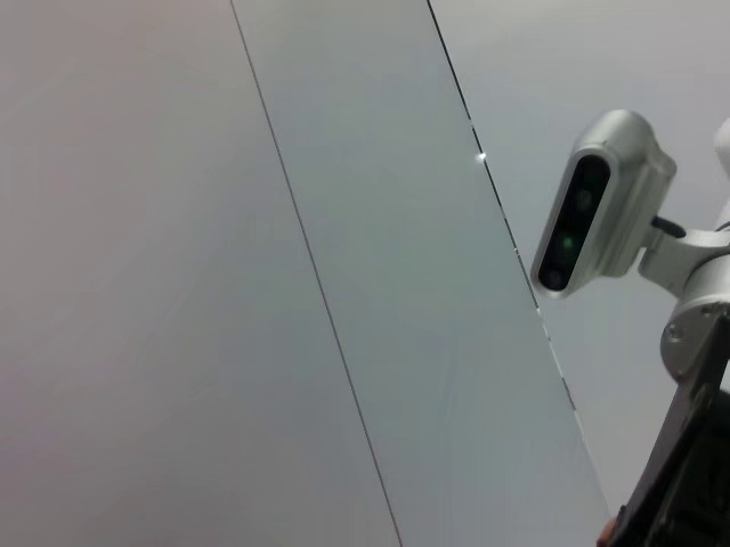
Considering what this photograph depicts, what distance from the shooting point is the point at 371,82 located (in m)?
0.78

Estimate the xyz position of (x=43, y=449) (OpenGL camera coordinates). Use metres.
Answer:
(-0.182, -0.101, -0.408)

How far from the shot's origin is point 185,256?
0.52 metres

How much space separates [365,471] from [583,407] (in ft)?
1.42

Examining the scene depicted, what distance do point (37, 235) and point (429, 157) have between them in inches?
19.55

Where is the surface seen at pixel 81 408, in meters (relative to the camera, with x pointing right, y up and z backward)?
(-0.169, -0.081, -0.431)

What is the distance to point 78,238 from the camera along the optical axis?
1.508 ft

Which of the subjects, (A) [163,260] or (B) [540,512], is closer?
(A) [163,260]

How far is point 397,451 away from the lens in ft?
2.09

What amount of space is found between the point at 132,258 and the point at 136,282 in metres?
0.02

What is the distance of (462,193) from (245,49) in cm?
34.3

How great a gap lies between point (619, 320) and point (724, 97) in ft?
0.94

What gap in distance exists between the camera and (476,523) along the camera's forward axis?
69.5 centimetres

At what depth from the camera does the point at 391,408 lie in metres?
0.65

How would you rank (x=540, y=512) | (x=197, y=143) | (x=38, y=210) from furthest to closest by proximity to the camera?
(x=540, y=512), (x=197, y=143), (x=38, y=210)

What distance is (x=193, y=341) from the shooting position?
50.4 centimetres

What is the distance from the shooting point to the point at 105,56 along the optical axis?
20.41 inches

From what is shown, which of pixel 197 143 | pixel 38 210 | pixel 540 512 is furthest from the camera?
pixel 540 512

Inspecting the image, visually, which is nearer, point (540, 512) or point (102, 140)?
point (102, 140)

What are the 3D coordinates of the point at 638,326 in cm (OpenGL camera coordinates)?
(34.6, -6.2, -86.4)

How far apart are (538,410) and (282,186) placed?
17.83 inches

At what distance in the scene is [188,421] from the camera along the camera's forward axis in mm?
483

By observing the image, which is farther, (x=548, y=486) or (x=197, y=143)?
(x=548, y=486)
